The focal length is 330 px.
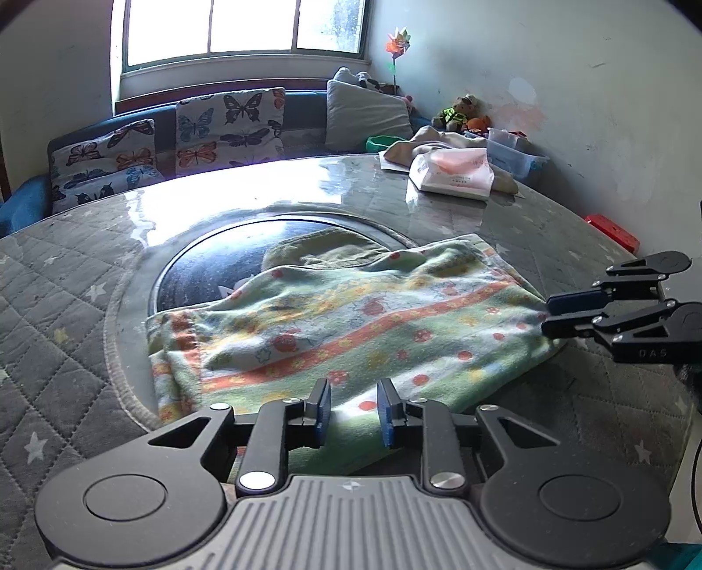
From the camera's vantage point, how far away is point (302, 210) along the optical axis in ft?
1.29

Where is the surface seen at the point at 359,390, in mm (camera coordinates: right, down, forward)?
(3, 47, 182)

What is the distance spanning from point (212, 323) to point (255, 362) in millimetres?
53

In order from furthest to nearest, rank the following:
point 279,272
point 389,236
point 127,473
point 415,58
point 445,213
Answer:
point 415,58
point 445,213
point 389,236
point 279,272
point 127,473

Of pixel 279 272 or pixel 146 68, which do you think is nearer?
pixel 279 272

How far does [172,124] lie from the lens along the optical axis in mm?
1349

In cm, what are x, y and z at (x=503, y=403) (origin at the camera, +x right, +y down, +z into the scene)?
(10.2, 6.4, 19.8)

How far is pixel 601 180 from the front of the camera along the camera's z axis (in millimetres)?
1241

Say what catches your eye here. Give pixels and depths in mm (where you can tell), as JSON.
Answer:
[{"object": "towel", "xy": [351, 325], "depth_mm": 216}, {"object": "desk", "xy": [66, 306]}]

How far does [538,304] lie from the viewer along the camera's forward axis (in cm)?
25.8

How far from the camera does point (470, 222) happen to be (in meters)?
0.42

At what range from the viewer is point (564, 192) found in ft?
4.79

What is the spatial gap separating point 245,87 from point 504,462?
7.803 ft

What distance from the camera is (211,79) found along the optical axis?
181.3 centimetres

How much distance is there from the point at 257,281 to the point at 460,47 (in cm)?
238.1

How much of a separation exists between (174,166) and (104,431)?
1.72 m

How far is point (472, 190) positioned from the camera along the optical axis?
47.5 cm

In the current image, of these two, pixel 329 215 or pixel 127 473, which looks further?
pixel 329 215
